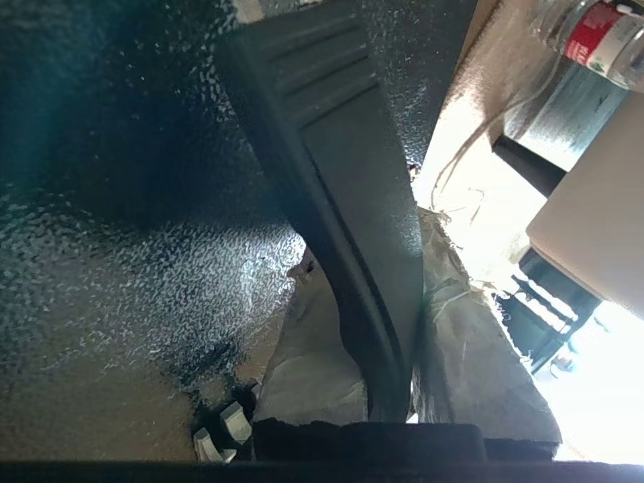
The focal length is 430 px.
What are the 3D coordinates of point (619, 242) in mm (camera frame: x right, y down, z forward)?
(405, 1, 562)

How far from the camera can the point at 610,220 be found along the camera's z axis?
0.568 m

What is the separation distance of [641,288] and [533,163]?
255 millimetres

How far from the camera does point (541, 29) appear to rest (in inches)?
19.98

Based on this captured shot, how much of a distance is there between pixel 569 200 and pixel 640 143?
0.380 ft

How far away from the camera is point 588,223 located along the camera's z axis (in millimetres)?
591

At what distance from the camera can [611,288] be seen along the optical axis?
57.4cm

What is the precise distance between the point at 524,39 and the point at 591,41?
4.04 inches

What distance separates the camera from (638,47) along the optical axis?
17.33 inches

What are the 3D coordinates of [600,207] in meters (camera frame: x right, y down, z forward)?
(0.388, -0.047, 0.577)

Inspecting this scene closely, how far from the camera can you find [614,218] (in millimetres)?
565

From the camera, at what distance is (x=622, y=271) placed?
56.1 centimetres

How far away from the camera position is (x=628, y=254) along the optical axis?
55.5 cm

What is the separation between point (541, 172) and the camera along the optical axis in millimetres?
685

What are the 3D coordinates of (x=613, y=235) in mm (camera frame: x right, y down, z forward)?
(400, -9, 568)
